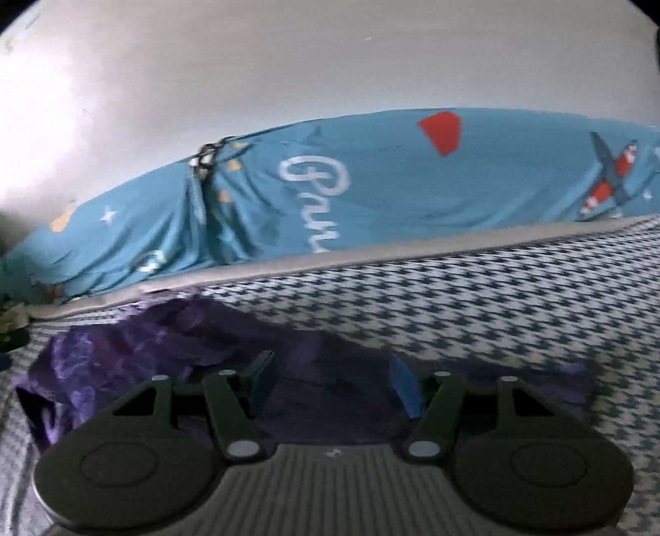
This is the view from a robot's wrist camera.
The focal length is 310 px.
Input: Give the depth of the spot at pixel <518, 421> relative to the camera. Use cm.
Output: 5.8 centimeters
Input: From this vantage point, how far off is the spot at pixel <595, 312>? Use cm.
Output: 23.4 centimeters
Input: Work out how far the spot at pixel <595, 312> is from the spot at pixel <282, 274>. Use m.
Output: 0.379 meters
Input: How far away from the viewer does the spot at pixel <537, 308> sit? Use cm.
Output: 26.3 centimeters
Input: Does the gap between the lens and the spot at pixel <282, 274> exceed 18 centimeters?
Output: Yes
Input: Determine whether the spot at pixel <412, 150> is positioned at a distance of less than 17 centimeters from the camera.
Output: No
